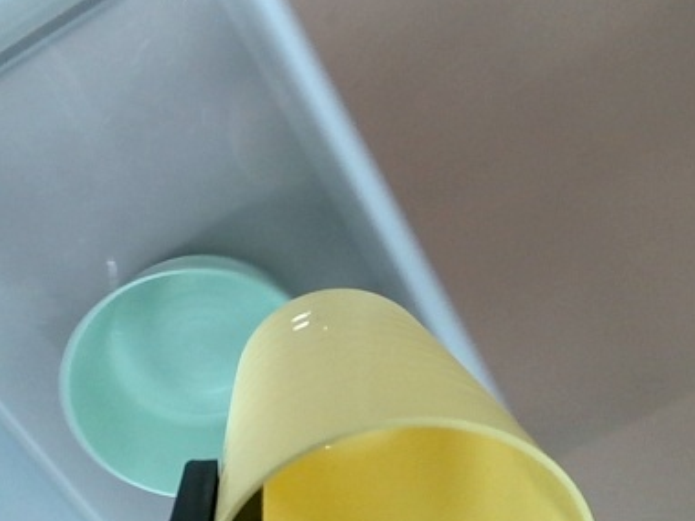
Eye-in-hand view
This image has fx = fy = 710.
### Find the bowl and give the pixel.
(143, 372)

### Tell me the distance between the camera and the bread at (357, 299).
no bread in view

